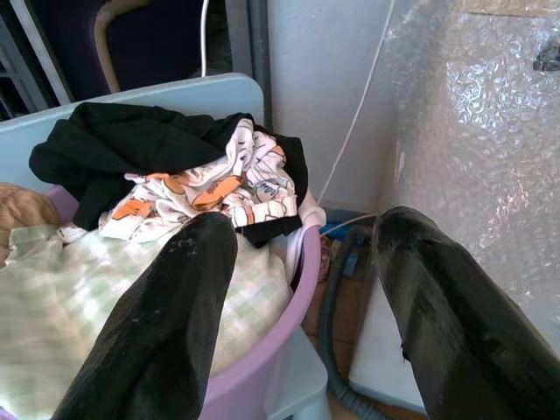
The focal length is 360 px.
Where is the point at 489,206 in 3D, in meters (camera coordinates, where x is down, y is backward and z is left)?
(-0.003, -0.324, -0.190)

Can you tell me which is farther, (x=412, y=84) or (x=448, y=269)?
(x=412, y=84)

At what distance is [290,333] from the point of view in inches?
10.90

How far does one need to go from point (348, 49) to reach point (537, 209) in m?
0.645

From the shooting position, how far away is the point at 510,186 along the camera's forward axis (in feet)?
1.005

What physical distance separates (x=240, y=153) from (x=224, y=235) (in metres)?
0.282

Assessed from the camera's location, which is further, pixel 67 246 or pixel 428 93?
pixel 67 246

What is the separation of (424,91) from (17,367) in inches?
14.76

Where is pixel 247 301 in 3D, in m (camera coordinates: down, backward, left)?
(0.083, -0.320, 0.033)

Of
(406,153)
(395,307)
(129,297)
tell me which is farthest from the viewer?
(406,153)

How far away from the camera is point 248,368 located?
25.6cm

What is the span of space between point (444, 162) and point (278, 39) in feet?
2.171

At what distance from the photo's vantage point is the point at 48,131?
0.425m

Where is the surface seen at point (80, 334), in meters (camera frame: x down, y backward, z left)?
(0.102, -0.286, 0.166)

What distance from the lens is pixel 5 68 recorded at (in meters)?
1.036

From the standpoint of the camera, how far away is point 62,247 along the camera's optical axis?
388 millimetres

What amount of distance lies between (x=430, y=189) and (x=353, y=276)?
677mm

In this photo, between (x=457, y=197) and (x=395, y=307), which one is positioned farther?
(x=457, y=197)

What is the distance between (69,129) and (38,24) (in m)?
0.978

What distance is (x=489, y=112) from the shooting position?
281 millimetres

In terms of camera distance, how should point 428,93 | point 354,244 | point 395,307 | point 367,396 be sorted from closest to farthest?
point 395,307
point 428,93
point 367,396
point 354,244

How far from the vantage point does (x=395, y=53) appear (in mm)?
306

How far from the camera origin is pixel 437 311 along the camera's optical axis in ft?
0.220
